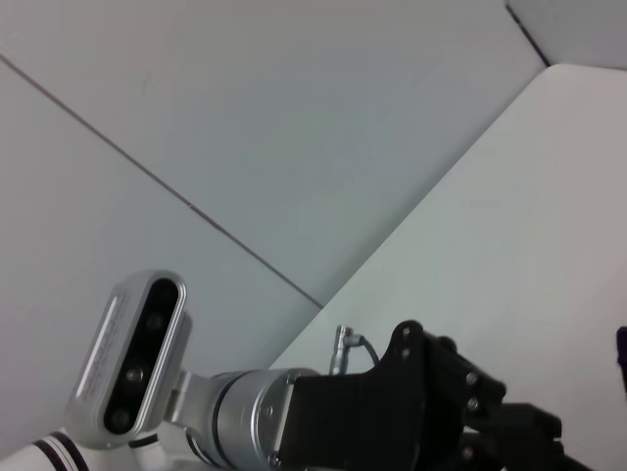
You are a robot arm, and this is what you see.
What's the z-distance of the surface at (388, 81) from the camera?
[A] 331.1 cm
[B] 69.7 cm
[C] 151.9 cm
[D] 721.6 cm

[B]

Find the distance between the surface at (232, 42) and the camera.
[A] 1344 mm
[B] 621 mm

[B]

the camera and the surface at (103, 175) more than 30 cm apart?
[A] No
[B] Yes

[B]

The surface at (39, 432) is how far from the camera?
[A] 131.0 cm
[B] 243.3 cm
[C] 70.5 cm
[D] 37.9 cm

[C]

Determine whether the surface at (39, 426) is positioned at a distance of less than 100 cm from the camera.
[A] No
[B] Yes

[B]

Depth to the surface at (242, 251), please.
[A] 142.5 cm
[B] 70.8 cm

[B]

